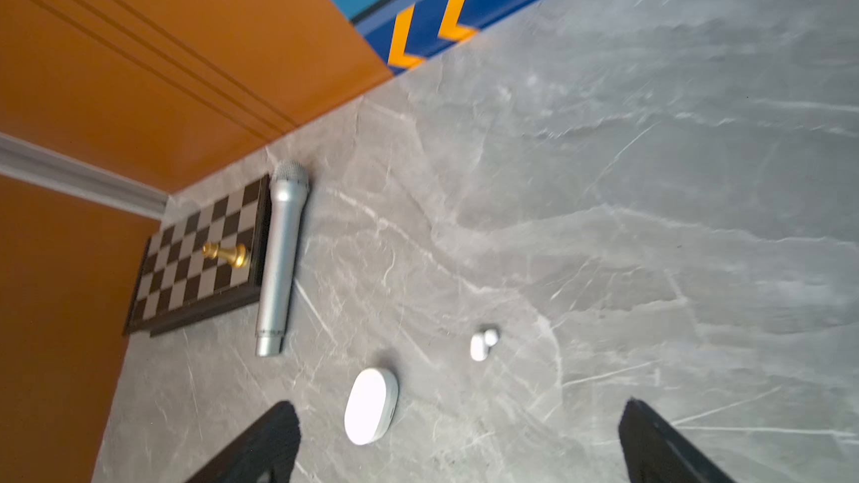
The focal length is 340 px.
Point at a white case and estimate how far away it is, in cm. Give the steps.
Position in the image: (370, 407)
Edge pixels: (348, 400), (395, 412)
Span in pixels = √((395 − 348)² + (412 − 400)²) = 49 px
True span ≈ 4.6 cm
Distance = focal length × true span ÷ span in pixels = 340 × 4.6 ÷ 49 = 31.9 cm
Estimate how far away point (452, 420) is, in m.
0.29
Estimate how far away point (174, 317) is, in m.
0.48
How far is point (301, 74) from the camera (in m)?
0.48
